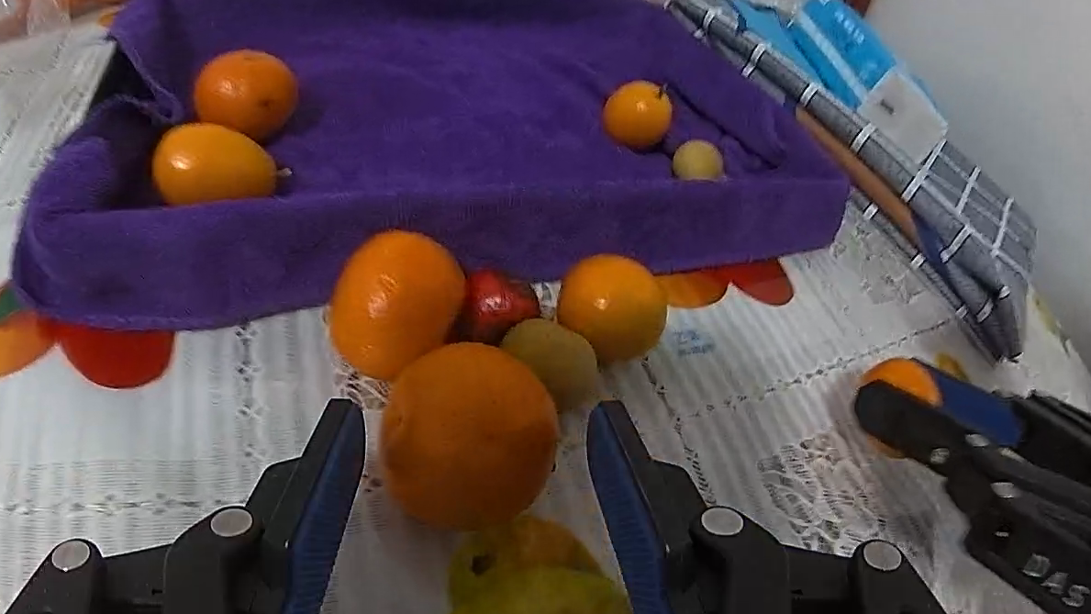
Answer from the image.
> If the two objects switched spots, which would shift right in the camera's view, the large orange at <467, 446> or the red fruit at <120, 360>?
the red fruit
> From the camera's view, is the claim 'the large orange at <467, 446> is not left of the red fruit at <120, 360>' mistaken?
no
